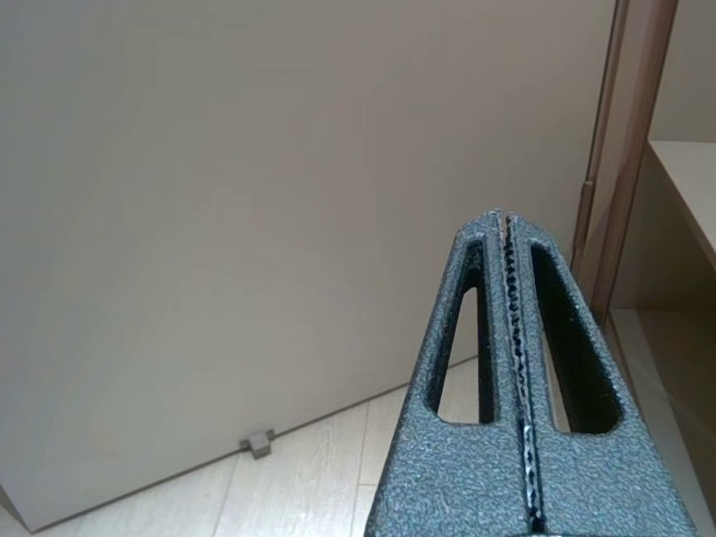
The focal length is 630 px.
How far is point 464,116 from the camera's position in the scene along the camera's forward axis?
838 mm

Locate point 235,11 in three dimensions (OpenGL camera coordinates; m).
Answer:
(-0.125, 0.266, -0.670)

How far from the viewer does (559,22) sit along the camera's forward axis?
2.652 feet

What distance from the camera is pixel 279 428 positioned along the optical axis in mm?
1021

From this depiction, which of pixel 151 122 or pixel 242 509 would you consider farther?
pixel 242 509

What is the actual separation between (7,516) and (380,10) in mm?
878

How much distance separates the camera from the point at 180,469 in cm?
98.2

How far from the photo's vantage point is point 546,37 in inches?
32.07

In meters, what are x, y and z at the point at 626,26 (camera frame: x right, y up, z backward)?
(0.368, 0.333, -0.821)

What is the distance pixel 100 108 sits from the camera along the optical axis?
2.221 feet

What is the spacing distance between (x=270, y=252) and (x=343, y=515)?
0.397 meters

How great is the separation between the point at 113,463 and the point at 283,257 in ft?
1.250

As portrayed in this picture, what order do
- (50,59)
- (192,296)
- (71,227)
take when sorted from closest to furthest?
(50,59), (71,227), (192,296)

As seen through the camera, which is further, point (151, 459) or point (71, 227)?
point (151, 459)

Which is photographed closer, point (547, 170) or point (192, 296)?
point (192, 296)

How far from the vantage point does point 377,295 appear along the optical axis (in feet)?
3.123

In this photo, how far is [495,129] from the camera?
0.867m

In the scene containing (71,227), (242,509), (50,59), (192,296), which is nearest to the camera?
(50,59)

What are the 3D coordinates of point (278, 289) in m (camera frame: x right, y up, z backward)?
(-0.105, -0.028, -0.878)

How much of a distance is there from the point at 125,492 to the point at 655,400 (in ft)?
2.661

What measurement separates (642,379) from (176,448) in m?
0.725

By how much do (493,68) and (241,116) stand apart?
1.089ft

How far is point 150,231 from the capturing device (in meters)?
0.767
